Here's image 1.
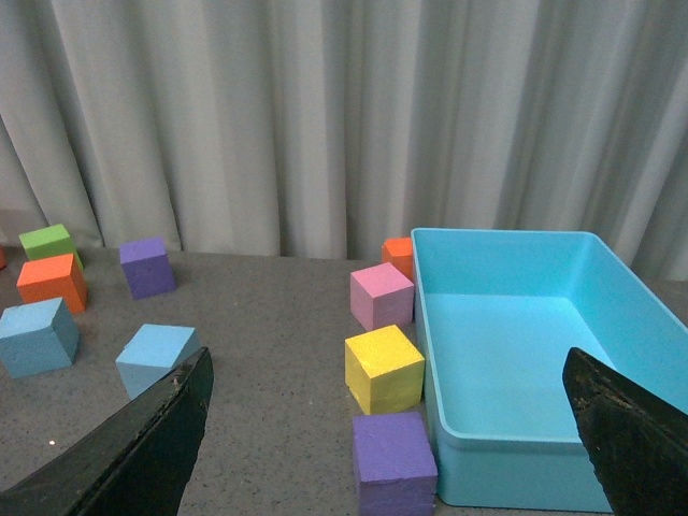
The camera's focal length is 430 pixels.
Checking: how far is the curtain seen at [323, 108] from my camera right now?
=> 584mm.
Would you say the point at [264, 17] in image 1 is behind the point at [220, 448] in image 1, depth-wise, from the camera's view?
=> Yes.
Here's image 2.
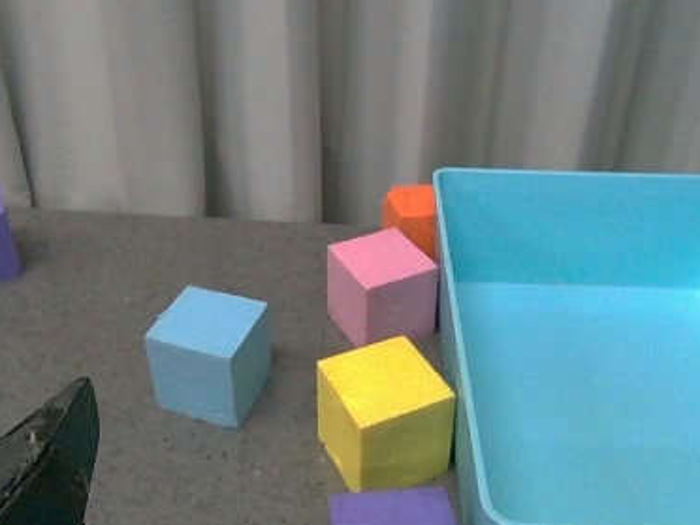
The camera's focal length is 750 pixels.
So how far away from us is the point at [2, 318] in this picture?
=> 572mm.
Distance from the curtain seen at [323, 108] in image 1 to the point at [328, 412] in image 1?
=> 394mm.
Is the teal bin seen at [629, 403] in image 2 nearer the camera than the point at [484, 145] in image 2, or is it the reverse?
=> The teal bin seen at [629, 403] in image 2.
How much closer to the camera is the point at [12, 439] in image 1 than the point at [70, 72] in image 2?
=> 239mm.
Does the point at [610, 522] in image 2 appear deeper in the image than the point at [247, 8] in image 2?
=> No.
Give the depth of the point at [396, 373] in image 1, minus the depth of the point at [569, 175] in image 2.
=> -175mm.
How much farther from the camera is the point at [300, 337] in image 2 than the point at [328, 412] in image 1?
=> 131mm.
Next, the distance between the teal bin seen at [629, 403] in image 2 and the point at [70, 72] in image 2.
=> 525mm.
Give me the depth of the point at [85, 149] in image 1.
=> 658mm.
